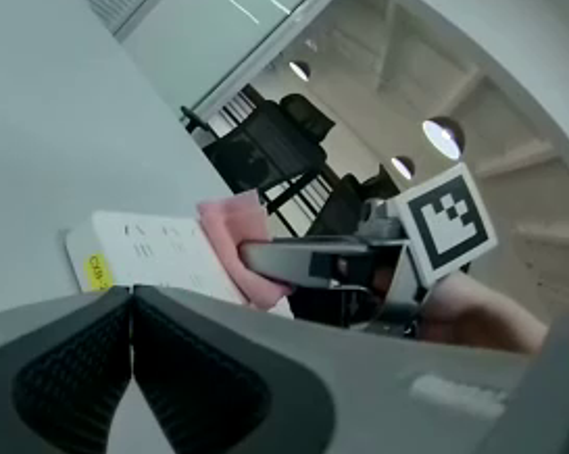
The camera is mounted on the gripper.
quick check: pixel (426, 109) or pixel (342, 163) closer to cam?

pixel (426, 109)

Let me know whether pixel (109, 338) is farther from the camera than 20 centimetres.

no

Where along the depth axis is pixel (190, 196), counting from the camera? No need to be exact. Write numbers in words.

forty centimetres

Is pixel (319, 90) further away from the camera than pixel (5, 265)?

yes

Is pixel (209, 84) in excess of 300 centimetres from the lens?

no

Measure the straight-line distance from pixel (109, 338) to pixel (319, 90). No need to be exact. Write numbers in words.

five hundred fifty-six centimetres

Tell me the distance between pixel (426, 109) and pixel (342, 163). No need to be exact. Write numbers in words.

one hundred fifty-four centimetres

need distance pixel (190, 196) to pixel (209, 84)
No need to be exact. Write numbers in words.

one hundred sixty-eight centimetres

